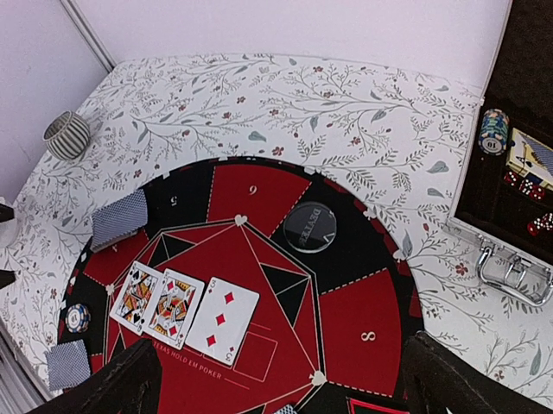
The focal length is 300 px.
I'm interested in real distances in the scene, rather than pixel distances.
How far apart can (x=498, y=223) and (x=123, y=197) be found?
1.707 ft

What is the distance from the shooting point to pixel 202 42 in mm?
561

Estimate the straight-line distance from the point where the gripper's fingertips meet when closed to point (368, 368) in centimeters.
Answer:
20.4

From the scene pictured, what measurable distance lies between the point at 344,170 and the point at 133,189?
32.0cm

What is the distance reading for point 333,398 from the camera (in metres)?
0.238

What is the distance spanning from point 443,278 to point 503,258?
80 millimetres

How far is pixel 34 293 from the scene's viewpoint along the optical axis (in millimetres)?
376

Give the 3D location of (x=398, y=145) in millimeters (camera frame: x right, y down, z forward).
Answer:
(160, -80, 364)

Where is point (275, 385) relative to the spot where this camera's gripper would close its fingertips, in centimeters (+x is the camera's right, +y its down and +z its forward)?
(-0.4, 12.6, 16.3)

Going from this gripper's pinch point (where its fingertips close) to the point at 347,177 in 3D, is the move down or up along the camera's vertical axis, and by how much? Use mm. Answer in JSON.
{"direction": "up", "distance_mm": 88}

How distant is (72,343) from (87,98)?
63.1 centimetres

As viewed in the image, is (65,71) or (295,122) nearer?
(295,122)

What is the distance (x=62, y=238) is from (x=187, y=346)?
0.318 meters

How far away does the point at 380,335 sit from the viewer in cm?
26.0

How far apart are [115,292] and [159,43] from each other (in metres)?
0.577

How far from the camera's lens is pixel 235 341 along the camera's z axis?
285 millimetres

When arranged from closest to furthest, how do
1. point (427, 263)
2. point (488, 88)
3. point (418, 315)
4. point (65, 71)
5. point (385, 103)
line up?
point (418, 315), point (427, 263), point (488, 88), point (385, 103), point (65, 71)

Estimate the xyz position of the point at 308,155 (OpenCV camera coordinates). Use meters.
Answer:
(0.040, -0.066, 0.386)

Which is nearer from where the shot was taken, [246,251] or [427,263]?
[427,263]

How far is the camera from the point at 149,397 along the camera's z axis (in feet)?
0.272

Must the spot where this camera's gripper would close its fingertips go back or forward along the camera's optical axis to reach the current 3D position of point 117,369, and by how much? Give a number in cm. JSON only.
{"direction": "back", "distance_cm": 2.4}

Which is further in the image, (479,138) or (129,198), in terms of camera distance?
(129,198)

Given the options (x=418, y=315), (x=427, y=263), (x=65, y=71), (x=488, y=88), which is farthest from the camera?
(x=65, y=71)

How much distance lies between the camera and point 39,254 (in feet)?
1.364

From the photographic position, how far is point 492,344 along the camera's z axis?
22.4 centimetres

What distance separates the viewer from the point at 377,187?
34.1 centimetres

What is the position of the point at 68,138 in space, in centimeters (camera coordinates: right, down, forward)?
(-41.2, -13.3, 47.0)
